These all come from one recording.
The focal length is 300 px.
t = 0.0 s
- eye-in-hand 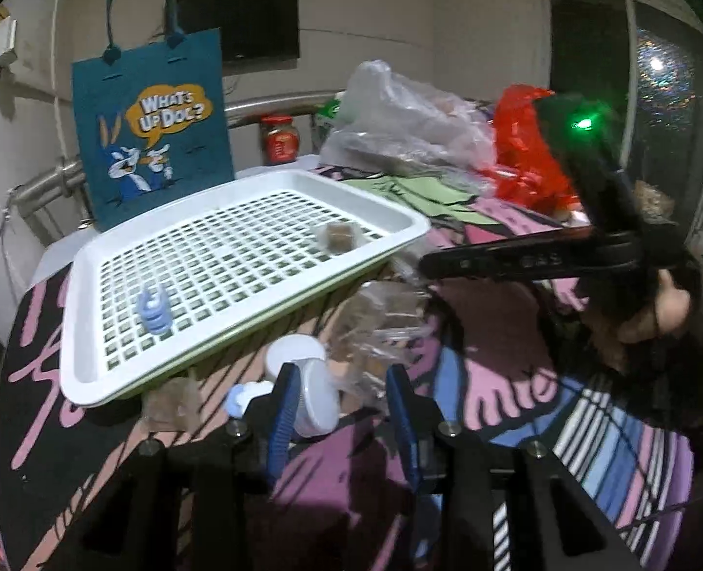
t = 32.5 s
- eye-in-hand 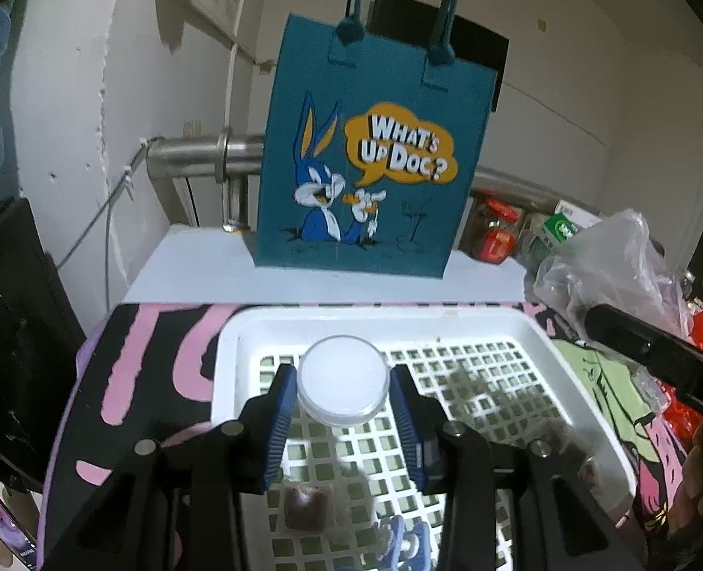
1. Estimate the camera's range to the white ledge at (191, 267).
approx. 32.4 cm
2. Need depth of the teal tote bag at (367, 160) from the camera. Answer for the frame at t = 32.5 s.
approx. 32.5 cm
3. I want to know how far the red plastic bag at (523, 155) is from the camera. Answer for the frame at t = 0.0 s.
approx. 38.5 cm
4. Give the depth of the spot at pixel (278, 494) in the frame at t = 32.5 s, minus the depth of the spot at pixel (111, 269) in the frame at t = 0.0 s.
-10.5 cm
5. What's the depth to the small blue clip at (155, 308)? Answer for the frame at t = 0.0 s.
approx. 17.2 cm
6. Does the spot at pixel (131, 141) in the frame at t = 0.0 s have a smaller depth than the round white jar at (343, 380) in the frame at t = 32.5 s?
nope
